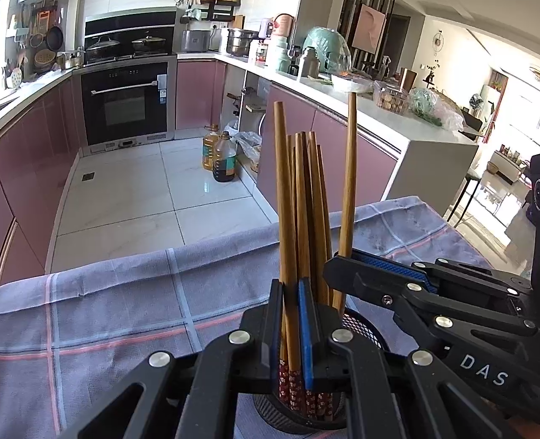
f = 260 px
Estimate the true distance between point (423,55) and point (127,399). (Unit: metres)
roughly 5.145 m

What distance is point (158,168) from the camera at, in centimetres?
That's 184.3 cm.

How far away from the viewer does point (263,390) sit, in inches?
Close to 2.7 in.

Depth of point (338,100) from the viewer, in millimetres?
I'd estimate 782 mm.

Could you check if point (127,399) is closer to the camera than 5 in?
Yes

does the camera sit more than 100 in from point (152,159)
No

